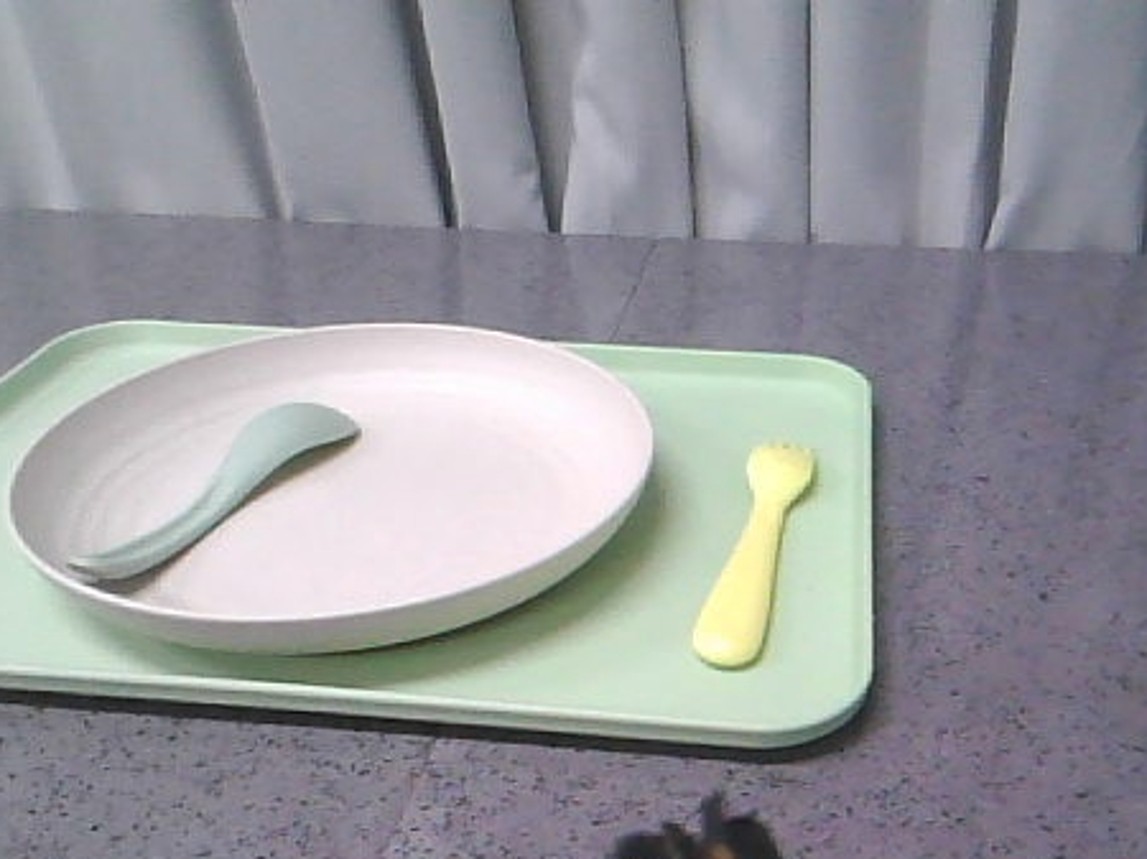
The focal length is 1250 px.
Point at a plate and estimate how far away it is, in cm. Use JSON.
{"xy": [495, 465], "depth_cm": 49.9}
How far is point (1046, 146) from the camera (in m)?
0.72
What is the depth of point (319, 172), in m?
0.77
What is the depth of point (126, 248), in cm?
73.8
